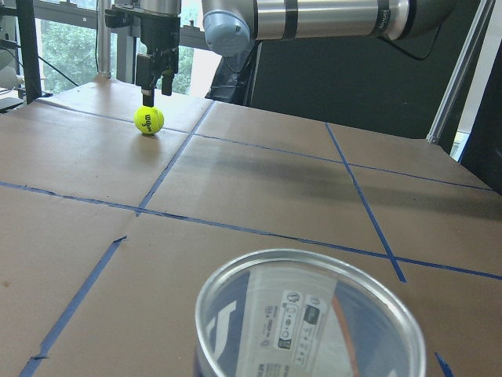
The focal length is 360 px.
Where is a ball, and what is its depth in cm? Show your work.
Position in the image: (149, 118)
Endpoints: (134, 120), (163, 120)
Apparent size = 163 - 134 = 29 px
Physical size ≈ 6.5 cm
Depth = focal length × physical size / apparent size = 360 × 6.5 / 29 = 80.7 cm
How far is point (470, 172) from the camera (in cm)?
108.3
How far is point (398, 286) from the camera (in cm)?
50.6
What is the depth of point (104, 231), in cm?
49.5
